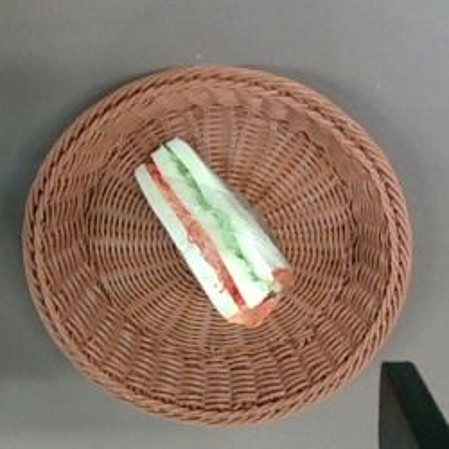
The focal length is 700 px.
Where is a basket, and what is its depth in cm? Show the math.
Position in the image: (92, 277)
Edges: (22, 246), (412, 246)
Size in the image = 412 − 22 = 390 px
Real size ≈ 29.3 cm
Depth = focal length × real size ÷ size in the image = 700 × 29.3 ÷ 390 = 52.6 cm
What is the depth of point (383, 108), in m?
0.550
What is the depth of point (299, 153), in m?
0.544
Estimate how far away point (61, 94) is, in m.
0.547
